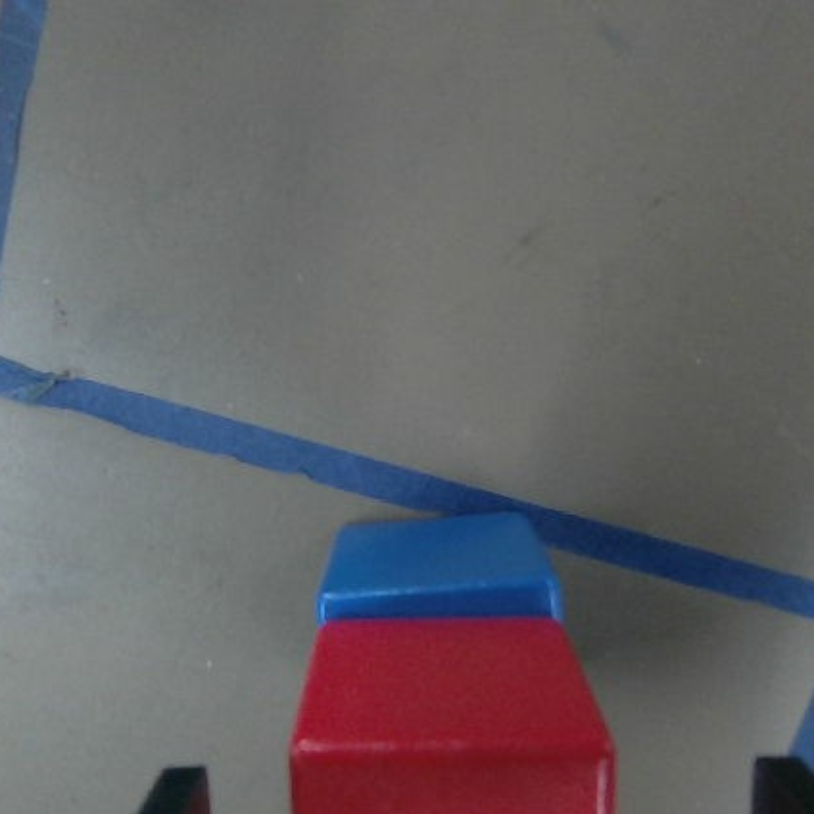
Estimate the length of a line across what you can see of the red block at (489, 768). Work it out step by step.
Physical size ≈ 4.9 cm
Edge pixels: (290, 768), (613, 768)
Apparent size = 613 - 290 = 323 px
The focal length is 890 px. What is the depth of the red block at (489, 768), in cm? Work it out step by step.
Distance from the camera = focal length · physical size / apparent size = 890 · 4.9 / 323 = 13.5 cm
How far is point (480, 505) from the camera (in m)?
0.23
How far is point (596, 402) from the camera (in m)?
0.22
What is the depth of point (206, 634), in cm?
23.3
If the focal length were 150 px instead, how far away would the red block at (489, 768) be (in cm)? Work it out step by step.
Distance from the camera = focal length · physical size / apparent size = 150 · 4.9 / 323 = 2.3 cm
